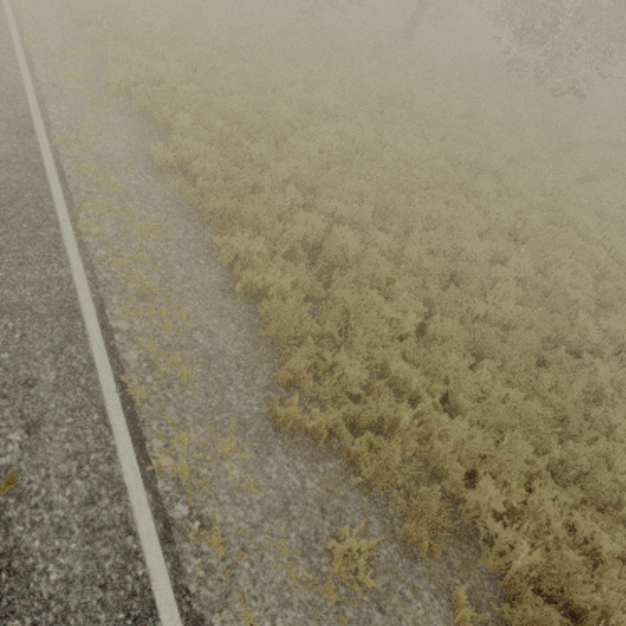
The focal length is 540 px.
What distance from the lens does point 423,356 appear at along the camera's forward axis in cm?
870

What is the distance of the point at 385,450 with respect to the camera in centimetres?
679

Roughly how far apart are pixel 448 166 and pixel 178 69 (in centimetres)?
727

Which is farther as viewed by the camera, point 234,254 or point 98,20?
point 98,20

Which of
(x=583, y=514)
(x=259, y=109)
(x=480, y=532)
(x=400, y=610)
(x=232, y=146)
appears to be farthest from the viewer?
(x=259, y=109)

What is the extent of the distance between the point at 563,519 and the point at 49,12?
16.5 meters

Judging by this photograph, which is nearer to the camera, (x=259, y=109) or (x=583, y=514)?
(x=583, y=514)

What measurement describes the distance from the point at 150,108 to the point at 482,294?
7689 millimetres

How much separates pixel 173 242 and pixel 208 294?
4.06 feet

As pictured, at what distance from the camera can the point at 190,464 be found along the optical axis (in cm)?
610

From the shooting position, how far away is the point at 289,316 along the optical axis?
7.52 m

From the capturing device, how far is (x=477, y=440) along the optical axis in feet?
23.9

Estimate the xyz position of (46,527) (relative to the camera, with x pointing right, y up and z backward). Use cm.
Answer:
(-244, -192, -497)

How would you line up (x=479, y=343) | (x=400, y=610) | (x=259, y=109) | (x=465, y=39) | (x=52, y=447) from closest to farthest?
(x=52, y=447), (x=400, y=610), (x=479, y=343), (x=259, y=109), (x=465, y=39)

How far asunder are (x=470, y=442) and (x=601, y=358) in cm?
408

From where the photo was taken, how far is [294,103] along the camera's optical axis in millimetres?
13526

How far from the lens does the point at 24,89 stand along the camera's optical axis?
10.0 meters

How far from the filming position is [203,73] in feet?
41.7

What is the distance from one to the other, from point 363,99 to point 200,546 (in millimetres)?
12927

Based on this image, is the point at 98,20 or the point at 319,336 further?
the point at 98,20

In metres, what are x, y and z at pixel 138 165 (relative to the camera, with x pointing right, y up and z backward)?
(-3.36, 2.84, -9.68)

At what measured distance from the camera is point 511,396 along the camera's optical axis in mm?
8178

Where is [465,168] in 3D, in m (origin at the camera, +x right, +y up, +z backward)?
(3.75, 3.67, -13.65)
